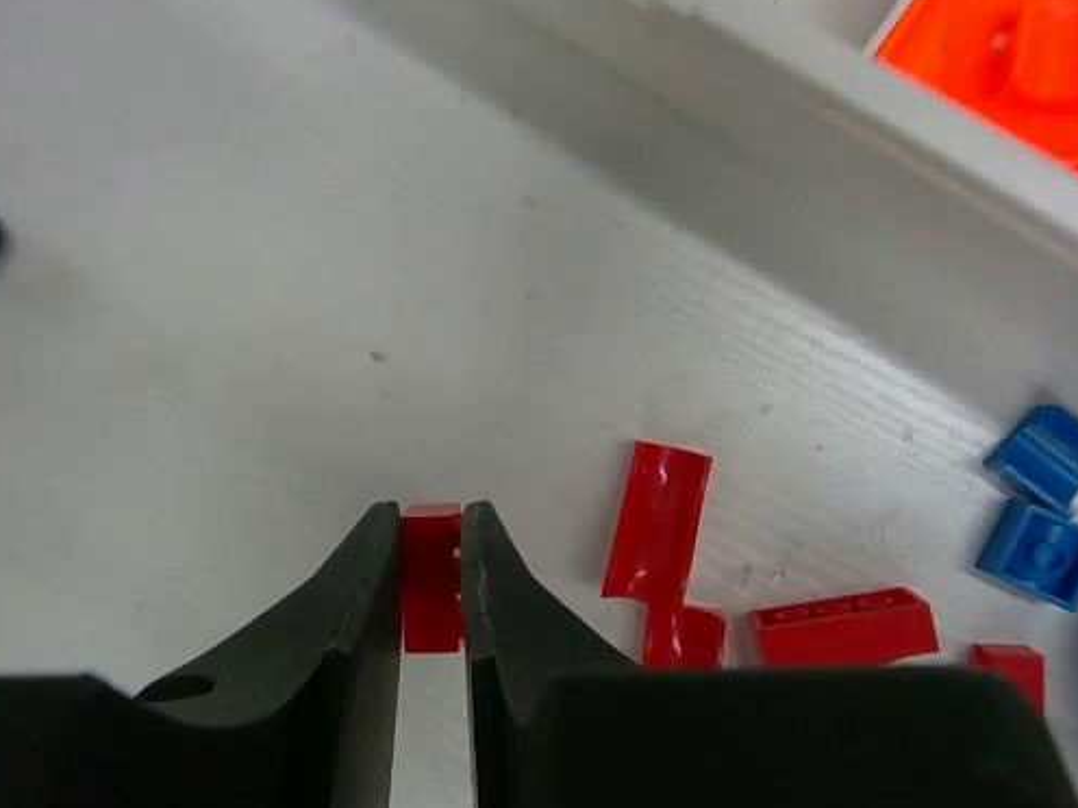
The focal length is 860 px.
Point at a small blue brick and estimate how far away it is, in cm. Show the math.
Position in the image: (1037, 550)
Opposite edges: (1023, 591), (1060, 517)
Apparent size = √((1060 − 1023)² + (591 − 517)²) = 83 px
True size ≈ 1.6 cm
Distance from the camera = focal length × true size ÷ apparent size = 860 × 1.6 ÷ 83 = 16.6 cm
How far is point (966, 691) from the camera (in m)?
0.03
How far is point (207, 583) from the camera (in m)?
0.21
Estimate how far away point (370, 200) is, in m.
0.20
